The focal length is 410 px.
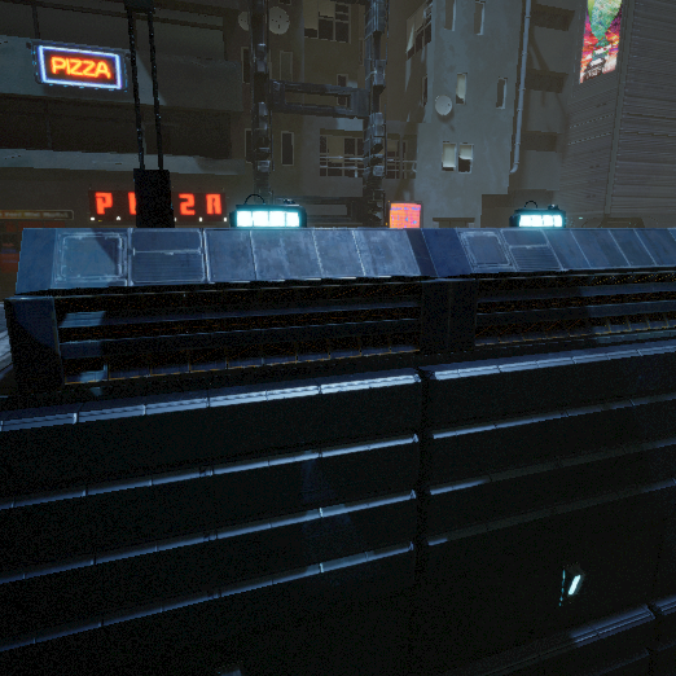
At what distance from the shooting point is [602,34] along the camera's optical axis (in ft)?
164

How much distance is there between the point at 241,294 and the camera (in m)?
5.63

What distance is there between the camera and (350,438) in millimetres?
6289

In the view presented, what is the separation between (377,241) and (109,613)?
6393 millimetres

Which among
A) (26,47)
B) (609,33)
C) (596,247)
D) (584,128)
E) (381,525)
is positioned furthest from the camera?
(609,33)

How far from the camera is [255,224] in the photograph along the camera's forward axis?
6869 mm

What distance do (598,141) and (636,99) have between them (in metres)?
2.27

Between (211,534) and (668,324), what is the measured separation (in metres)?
9.16

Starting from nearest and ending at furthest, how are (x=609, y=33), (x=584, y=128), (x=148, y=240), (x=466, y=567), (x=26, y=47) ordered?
(x=148, y=240) < (x=466, y=567) < (x=26, y=47) < (x=584, y=128) < (x=609, y=33)

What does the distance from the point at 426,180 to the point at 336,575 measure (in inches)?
685

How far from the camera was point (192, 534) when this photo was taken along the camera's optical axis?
559 centimetres

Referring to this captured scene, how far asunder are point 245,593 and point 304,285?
14.7 ft

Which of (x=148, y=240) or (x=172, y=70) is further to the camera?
(x=172, y=70)

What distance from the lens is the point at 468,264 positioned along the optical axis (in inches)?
271

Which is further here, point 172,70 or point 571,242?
point 172,70

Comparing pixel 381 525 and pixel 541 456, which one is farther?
pixel 541 456

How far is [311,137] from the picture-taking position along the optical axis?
17076mm

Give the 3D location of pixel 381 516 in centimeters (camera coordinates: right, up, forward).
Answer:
(64, -272, 653)

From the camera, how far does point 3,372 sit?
5.65m

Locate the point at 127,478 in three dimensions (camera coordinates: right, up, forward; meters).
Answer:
(-2.66, -1.76, 5.13)

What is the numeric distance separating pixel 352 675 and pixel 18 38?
17233 mm

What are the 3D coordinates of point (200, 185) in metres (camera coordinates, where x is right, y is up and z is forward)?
(-5.52, 6.07, 15.94)

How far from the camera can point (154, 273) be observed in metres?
5.21
